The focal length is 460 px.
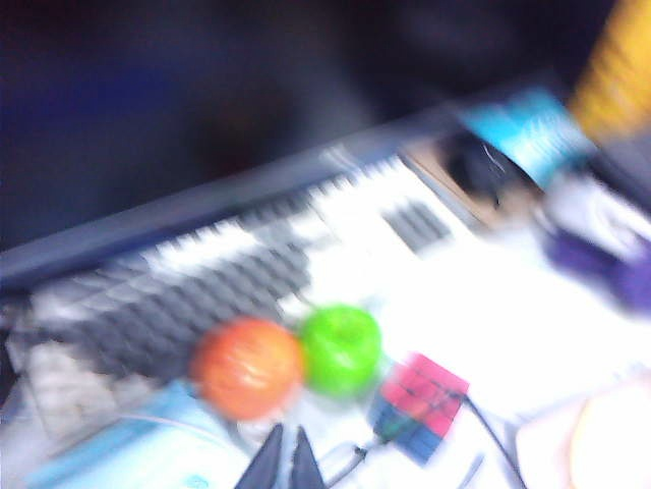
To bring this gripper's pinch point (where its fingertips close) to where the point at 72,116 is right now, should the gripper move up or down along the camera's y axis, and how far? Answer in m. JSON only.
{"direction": "up", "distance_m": 0.102}

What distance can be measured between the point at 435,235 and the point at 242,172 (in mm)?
270

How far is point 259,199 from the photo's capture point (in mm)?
493

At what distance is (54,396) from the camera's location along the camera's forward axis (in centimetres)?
36.0

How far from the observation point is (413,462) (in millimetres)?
376

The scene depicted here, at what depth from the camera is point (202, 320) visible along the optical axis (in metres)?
0.42

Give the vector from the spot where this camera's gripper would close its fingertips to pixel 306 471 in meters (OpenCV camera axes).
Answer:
(0.005, 0.001, -0.015)

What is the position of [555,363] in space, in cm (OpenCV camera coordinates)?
(21.1, 11.2, 44.3)

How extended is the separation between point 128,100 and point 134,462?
0.24 meters

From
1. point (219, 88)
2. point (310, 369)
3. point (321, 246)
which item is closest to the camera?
point (219, 88)

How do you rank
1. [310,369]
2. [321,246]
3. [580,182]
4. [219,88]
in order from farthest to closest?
[580,182]
[321,246]
[310,369]
[219,88]

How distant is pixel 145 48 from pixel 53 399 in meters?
0.28

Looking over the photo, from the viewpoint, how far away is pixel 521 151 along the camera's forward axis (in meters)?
0.63

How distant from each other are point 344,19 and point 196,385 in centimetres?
28.9

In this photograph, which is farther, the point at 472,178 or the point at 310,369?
the point at 472,178

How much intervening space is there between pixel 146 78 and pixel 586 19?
414mm

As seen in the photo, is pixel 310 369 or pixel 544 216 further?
pixel 544 216

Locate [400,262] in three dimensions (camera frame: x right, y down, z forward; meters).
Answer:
(0.070, 0.018, 0.491)

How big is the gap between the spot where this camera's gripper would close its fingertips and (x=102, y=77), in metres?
0.20

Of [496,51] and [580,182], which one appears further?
[580,182]

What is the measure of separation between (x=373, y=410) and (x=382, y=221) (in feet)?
0.69

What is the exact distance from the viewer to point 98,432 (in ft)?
1.09

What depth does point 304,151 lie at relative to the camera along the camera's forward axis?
13.63 inches

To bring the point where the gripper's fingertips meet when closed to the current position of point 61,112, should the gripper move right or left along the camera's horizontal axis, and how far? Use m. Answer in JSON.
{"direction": "left", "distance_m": 0.123}

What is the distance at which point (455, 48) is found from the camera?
0.36 meters

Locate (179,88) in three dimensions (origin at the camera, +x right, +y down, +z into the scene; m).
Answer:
(-0.084, -0.085, 0.251)

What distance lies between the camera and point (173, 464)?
318 millimetres
